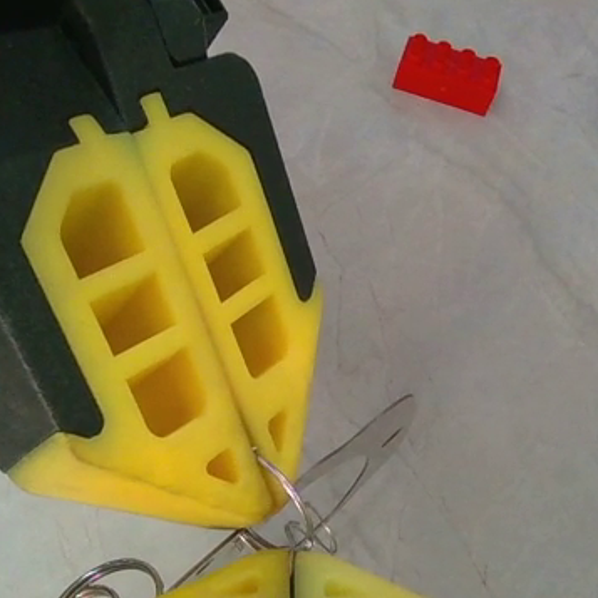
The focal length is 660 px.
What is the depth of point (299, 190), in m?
0.374
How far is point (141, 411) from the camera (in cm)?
9.5
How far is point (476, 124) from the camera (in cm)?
42.2
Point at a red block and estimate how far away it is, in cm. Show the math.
Location: (441, 72)
Endpoints: (402, 59), (496, 89)
Span in pixels = √((496 − 402)² + (89 − 59)²) = 99 px
True span ≈ 6.2 cm
Distance = focal length × true span ÷ span in pixels = 660 × 6.2 ÷ 99 = 41.3 cm
